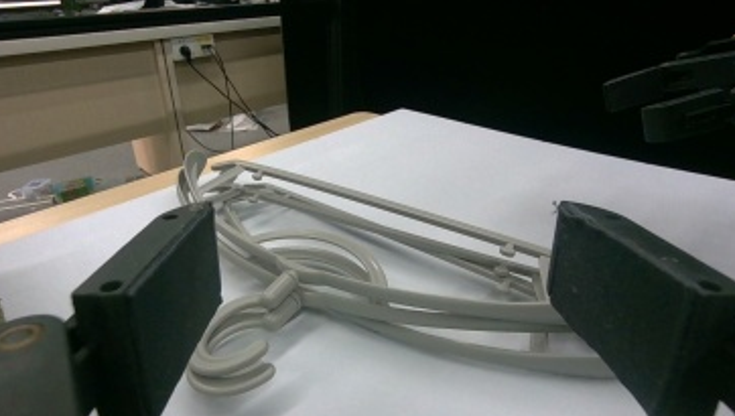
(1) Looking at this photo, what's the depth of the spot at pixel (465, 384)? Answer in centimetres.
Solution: 26.2 cm
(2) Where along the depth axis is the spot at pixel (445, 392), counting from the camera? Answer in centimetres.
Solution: 25.7 cm
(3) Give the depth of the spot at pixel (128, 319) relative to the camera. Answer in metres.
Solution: 0.064 m
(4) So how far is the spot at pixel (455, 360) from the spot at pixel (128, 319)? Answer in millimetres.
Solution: 244 mm
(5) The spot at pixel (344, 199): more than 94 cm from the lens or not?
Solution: no
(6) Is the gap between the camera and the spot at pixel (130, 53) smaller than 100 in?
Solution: yes
